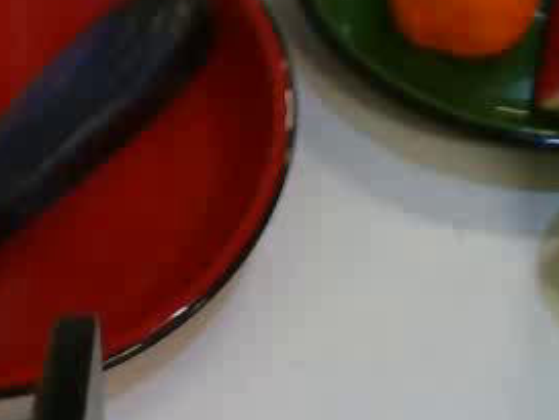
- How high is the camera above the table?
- 447 mm
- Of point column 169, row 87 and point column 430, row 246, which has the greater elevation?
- Point column 169, row 87
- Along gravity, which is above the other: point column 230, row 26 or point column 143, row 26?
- Point column 143, row 26
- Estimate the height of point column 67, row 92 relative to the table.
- 43 mm
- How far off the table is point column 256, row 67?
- 27 mm
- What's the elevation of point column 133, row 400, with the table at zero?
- 0 mm
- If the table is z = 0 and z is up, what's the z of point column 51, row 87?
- 43 mm
